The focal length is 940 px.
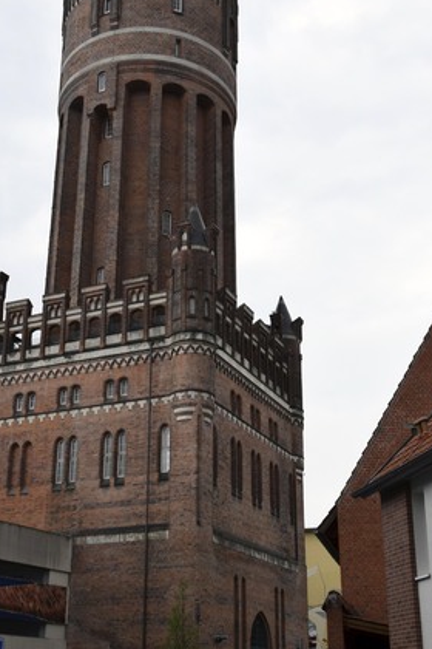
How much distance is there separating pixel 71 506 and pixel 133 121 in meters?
21.6

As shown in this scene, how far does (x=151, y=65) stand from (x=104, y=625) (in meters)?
29.8

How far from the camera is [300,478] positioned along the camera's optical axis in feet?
171

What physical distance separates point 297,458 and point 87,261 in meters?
15.8

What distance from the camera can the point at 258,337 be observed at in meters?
49.4

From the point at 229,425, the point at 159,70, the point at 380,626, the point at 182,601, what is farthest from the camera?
the point at 159,70

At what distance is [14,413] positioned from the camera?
44.8 m

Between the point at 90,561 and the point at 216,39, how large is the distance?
31165mm

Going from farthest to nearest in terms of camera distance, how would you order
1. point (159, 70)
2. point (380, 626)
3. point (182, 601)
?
point (159, 70)
point (182, 601)
point (380, 626)

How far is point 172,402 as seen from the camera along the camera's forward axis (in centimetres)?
4092

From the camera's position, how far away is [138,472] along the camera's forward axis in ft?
134

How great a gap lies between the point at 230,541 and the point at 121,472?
5.86 m

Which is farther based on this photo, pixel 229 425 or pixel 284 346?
pixel 284 346

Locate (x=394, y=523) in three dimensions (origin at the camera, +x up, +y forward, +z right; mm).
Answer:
(-3881, 18364, 3486)

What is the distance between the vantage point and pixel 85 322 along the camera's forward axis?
44905 mm

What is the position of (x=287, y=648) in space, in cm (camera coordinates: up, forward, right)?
(-1615, 4663, 358)

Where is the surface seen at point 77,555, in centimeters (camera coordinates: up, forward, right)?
(-1013, 4091, -606)

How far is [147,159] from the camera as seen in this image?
50.2 m

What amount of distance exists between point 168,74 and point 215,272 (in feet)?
45.1

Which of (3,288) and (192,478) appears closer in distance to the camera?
(192,478)

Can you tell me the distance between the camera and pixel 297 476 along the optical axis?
51827mm

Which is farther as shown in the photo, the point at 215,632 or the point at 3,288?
the point at 3,288

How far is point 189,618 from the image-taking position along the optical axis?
3700cm
